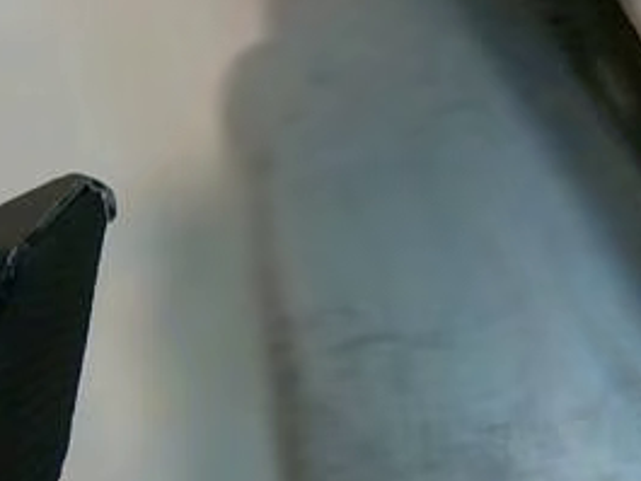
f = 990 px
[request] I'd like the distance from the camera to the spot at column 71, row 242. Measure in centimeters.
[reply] 10.1cm
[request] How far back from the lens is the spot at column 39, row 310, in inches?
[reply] 3.6in
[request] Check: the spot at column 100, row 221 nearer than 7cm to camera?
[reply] no
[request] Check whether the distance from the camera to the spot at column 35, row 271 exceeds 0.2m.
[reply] no
